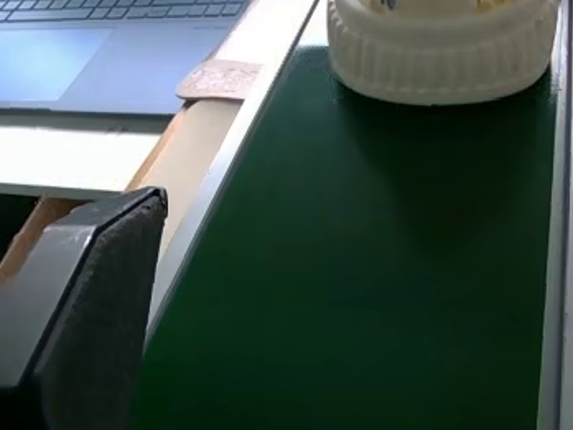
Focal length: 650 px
How far away does the spot at 18,287 sit from the point where this was shot? Measure in mm.
71 millimeters
How far does the spot at 9,5 lie from the point of view of this shot? Measure in mm.
551 millimeters
Is the spot at 76,55 located more distant from the camera compared to the spot at 567,190?
yes
I need to know which of the spot at 343,102 and the spot at 547,285 is farther from the camera.
the spot at 343,102
